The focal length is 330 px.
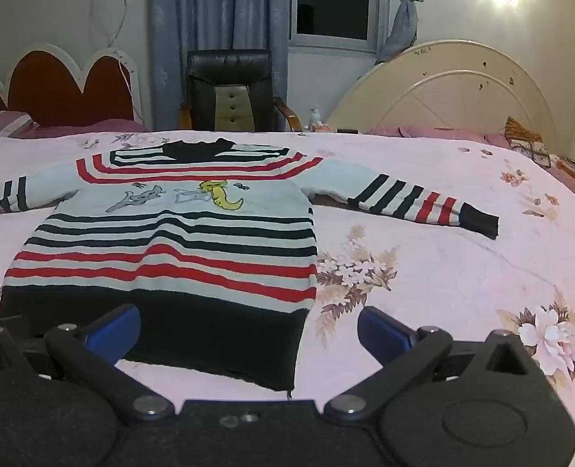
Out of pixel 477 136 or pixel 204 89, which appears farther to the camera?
pixel 477 136

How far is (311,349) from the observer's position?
301 millimetres

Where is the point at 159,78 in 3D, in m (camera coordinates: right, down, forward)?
(-0.681, -0.851, 1.587)

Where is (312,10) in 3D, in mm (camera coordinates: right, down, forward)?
(174, -1272, 1610)

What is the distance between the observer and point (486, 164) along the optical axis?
2.318 feet

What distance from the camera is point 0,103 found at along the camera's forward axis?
4.771 ft

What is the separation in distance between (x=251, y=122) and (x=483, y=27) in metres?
1.629

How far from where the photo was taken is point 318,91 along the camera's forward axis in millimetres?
1853

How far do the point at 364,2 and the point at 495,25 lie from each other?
0.904m

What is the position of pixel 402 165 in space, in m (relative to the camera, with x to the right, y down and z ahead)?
(0.245, -0.141, 0.670)

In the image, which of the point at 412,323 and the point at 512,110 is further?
the point at 512,110

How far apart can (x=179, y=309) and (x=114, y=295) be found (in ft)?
0.259

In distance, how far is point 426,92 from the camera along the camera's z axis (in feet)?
5.873

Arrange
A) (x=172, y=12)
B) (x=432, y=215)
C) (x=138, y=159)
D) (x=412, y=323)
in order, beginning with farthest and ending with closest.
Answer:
(x=172, y=12) > (x=138, y=159) > (x=432, y=215) > (x=412, y=323)

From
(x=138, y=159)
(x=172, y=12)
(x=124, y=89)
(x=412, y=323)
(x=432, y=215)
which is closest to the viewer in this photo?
(x=412, y=323)

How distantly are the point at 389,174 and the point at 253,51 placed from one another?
1264 millimetres

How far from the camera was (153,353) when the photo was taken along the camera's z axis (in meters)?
0.275

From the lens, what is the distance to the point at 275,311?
0.332 meters

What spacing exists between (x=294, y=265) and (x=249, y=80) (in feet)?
4.709

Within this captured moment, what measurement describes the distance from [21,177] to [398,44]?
1.888m

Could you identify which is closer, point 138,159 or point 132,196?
point 132,196

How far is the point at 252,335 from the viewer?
11.93 inches

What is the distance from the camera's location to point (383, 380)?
0.218ft
